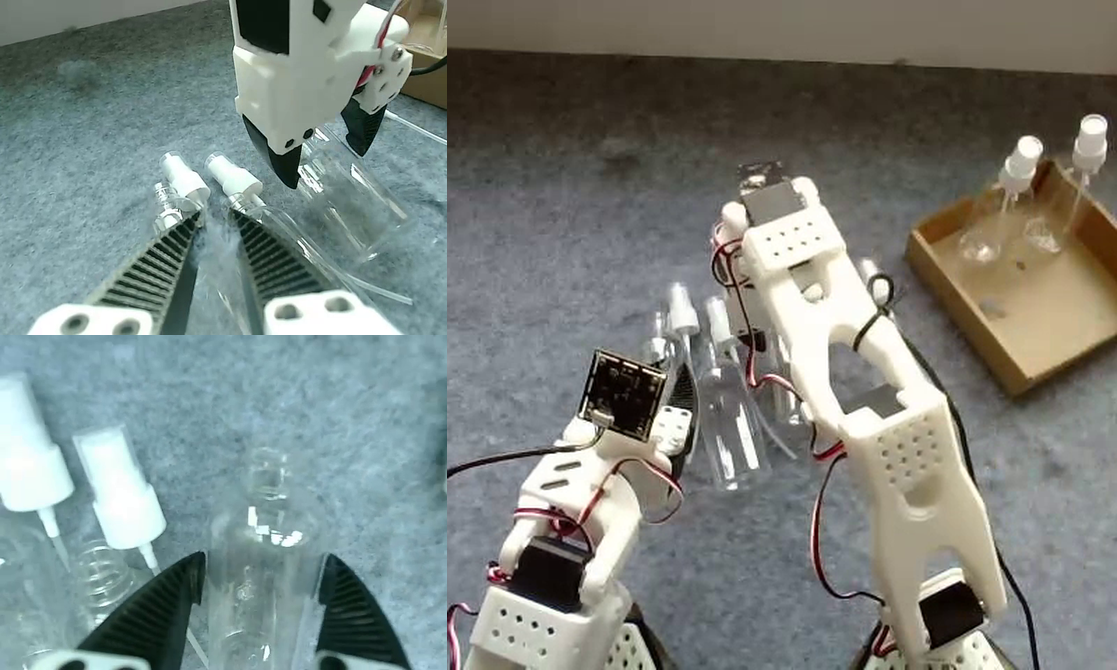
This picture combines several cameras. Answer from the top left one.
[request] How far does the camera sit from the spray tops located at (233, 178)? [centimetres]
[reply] 21.3 centimetres
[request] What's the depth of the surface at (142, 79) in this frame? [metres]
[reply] 0.321 metres
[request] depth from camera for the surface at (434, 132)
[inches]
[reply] 9.8 inches
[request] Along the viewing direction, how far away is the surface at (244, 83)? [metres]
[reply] 0.139 metres
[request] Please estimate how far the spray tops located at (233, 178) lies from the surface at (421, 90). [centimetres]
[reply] 18.0 centimetres
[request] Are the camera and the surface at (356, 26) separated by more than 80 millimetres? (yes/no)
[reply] yes
